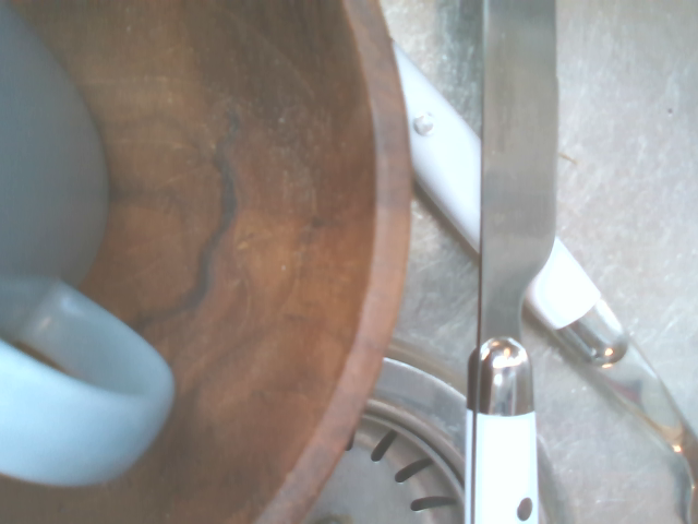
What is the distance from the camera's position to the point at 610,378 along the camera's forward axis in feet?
0.525

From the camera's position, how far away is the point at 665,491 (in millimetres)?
165

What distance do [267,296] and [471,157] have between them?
56mm

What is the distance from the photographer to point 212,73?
152 millimetres

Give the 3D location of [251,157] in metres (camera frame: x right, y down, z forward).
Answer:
(-0.023, -0.023, 0.153)

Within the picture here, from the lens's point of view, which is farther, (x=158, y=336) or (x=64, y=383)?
(x=158, y=336)

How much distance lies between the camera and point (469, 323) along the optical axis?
16.5 cm

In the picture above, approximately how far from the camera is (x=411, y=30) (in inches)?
6.44

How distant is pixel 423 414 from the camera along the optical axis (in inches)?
6.50

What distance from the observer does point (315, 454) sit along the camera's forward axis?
112 millimetres

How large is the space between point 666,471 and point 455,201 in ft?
0.281

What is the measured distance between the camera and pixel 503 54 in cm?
15.0

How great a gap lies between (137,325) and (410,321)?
2.60 inches

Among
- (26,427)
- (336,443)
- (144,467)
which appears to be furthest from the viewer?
(144,467)

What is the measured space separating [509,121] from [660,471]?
0.094 metres

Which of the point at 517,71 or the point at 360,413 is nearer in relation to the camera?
the point at 360,413

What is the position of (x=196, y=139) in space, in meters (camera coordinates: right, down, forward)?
(-0.036, -0.028, 0.157)

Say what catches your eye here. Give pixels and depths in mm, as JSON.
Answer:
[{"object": "wooden bowl", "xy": [274, 218], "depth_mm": 152}]
